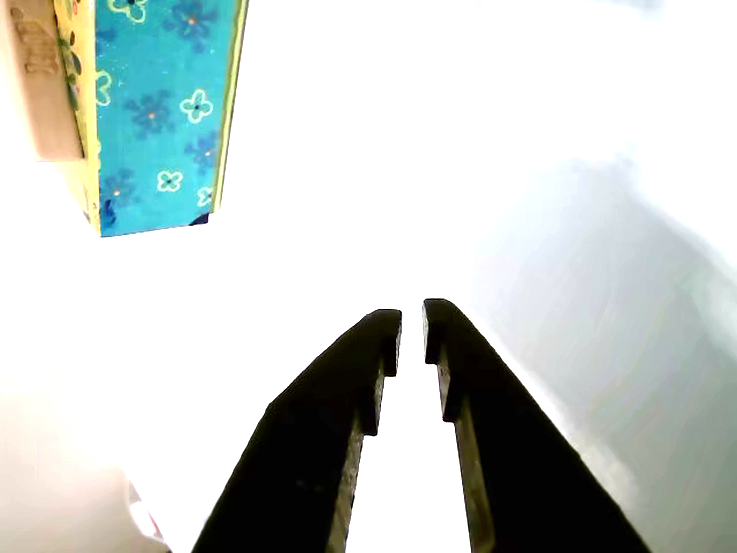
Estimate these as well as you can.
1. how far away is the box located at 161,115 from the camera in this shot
Close to 18.7cm.
